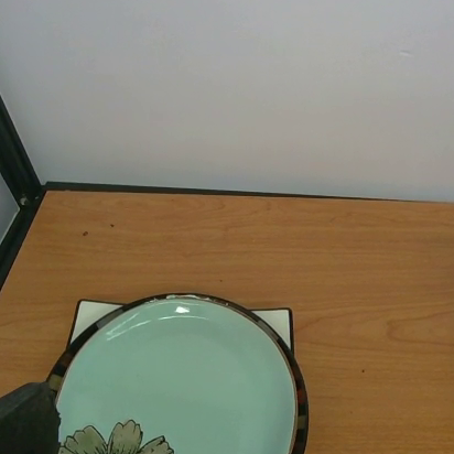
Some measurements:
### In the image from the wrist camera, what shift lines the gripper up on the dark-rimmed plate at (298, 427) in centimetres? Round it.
right by 3 and down by 20

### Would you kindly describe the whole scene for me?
A pale green plate with a dark rim and a flower design rests on top of a white piece with a dark edge, on a brown wood-grain surface. Behind them is a plain, light-coloured wall, with a black frame at the left. A dark object, probably part of the gripper, pokes in at the lower left.

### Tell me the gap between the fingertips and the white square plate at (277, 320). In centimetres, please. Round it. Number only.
33

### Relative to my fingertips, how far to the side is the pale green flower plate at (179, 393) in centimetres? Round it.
left by 7

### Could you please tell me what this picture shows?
It shows glossy tableware stacked on a wood-grain surface in front of a plain pale wall.

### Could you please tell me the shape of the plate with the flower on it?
It is round.

